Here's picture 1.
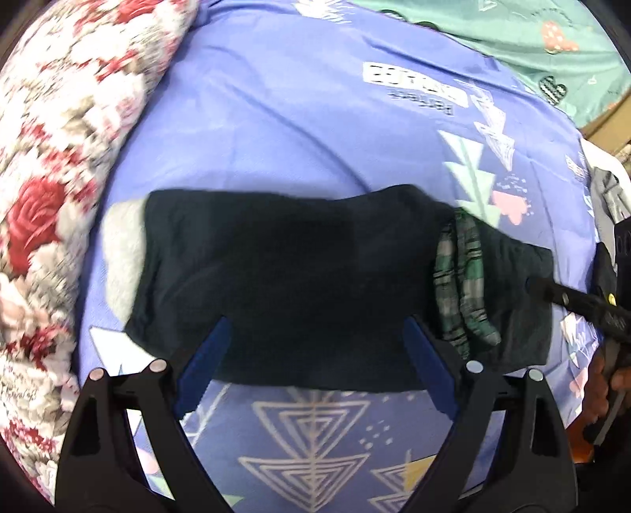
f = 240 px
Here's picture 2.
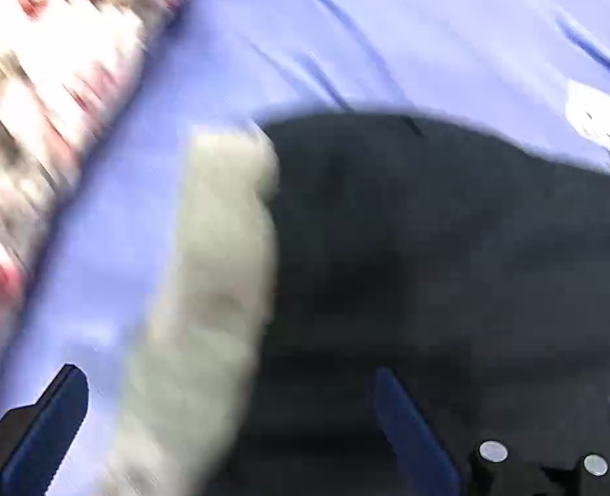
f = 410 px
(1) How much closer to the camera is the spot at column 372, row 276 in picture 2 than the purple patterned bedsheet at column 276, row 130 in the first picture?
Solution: 78 mm.
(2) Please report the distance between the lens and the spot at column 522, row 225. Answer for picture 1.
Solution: Around 251 mm.
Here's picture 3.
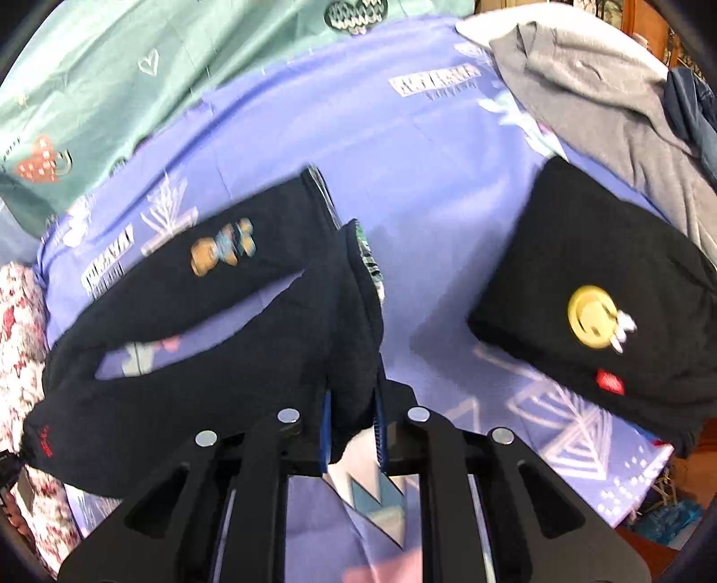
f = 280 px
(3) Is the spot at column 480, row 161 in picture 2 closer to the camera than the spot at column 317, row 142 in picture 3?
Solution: Yes.
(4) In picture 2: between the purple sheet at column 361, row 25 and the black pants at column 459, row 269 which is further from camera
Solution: The purple sheet.
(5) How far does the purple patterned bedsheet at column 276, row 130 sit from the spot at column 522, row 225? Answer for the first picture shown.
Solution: Around 349 mm.
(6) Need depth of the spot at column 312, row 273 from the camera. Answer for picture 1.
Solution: Around 181 mm.
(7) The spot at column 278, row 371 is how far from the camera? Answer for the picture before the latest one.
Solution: Around 139 mm.
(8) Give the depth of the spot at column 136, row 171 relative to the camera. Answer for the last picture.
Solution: Around 357 mm.
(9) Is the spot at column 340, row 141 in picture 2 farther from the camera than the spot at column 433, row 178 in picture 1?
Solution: No.
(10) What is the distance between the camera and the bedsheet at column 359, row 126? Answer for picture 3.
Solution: Around 304 mm.
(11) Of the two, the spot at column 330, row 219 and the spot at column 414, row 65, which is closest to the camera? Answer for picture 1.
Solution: The spot at column 330, row 219.
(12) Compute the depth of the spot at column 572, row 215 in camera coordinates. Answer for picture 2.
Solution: Around 155 mm.
